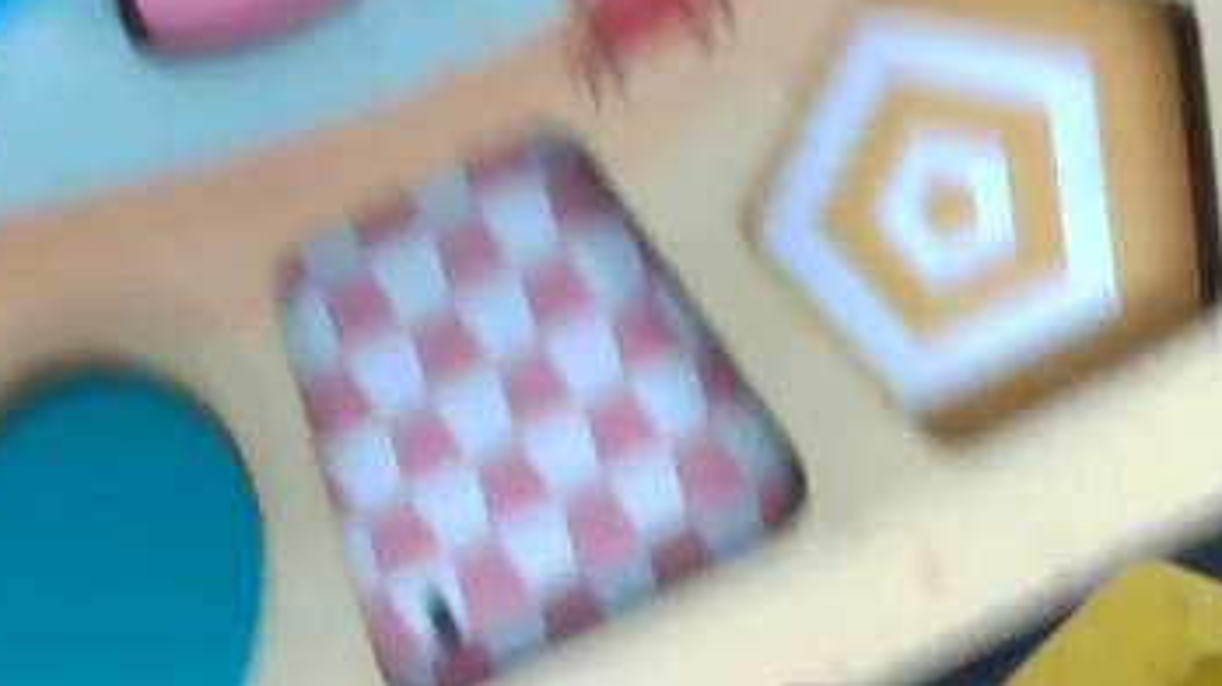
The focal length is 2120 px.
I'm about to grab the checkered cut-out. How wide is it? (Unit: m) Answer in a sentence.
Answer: I'd put it at 0.033 metres.
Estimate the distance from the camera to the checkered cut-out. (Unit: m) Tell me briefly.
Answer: About 0.174 metres.
